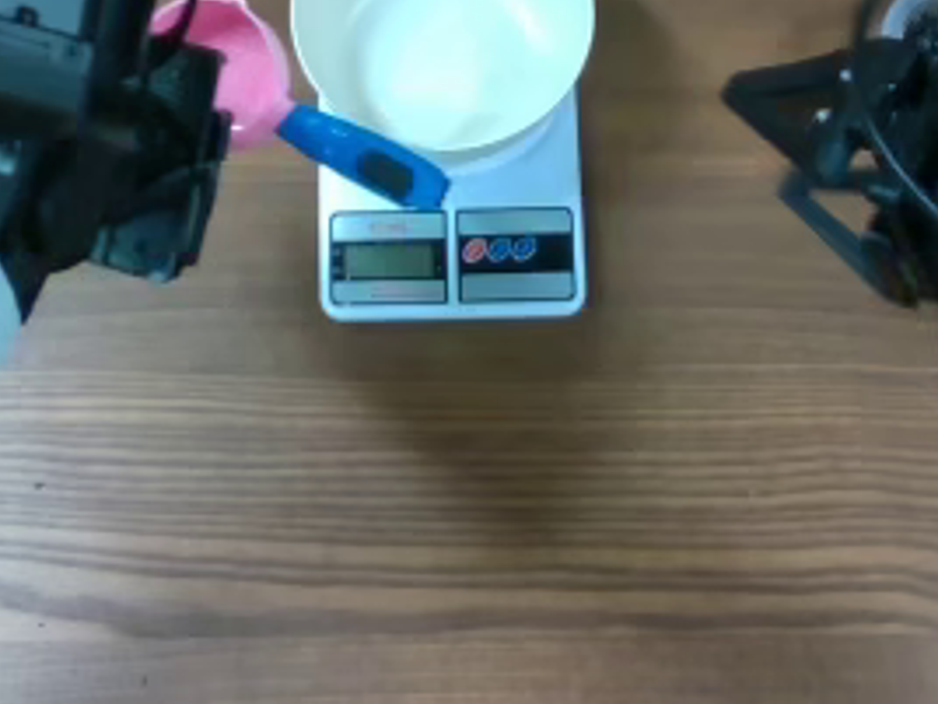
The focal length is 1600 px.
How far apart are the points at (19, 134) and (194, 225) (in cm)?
18.9
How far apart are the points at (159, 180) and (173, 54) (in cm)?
5.9
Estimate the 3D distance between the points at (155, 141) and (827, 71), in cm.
28.6
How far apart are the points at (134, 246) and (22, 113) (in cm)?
17.9
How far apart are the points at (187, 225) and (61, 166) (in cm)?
17.5
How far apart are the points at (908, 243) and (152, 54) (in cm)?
32.7
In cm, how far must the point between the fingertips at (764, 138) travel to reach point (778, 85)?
5.4
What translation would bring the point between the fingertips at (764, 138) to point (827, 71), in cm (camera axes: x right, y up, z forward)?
1.2, 2.3, -6.7
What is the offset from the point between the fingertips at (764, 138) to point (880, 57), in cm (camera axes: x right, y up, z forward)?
2.9, 2.7, -8.7
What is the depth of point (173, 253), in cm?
67.1
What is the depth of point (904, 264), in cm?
69.3
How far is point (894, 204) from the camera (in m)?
0.65
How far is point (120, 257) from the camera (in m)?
0.68
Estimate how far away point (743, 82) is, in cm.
71.4
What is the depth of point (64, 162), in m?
0.50
